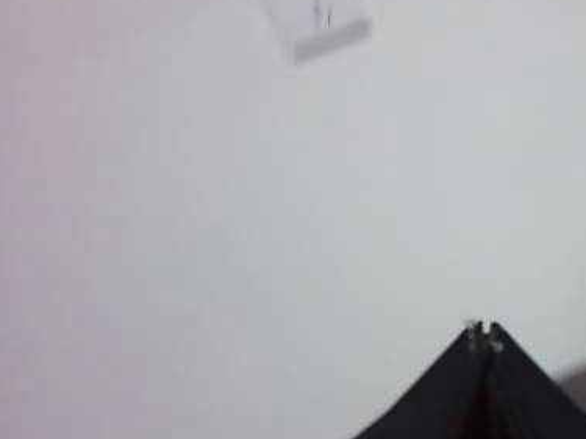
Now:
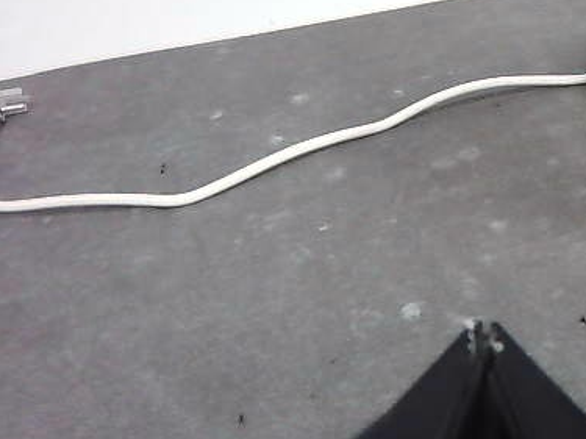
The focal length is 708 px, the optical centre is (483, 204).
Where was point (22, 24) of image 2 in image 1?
out of view
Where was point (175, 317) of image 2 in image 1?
out of view
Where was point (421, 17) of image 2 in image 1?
hidden
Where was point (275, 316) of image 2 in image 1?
out of view
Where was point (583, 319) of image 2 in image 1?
out of view
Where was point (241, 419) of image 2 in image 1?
out of view
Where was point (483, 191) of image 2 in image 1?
out of view
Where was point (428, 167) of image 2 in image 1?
out of view
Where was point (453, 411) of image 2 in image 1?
on the gripper
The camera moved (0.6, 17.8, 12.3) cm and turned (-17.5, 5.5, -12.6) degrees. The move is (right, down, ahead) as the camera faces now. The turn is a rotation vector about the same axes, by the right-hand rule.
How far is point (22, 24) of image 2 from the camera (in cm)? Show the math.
Match in image 1: out of view, so can't triangulate
Depth by eye ~ 67.3 cm
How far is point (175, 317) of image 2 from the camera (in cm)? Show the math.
Match in image 1: out of view, so can't triangulate
Depth by eye ~ 34.4 cm
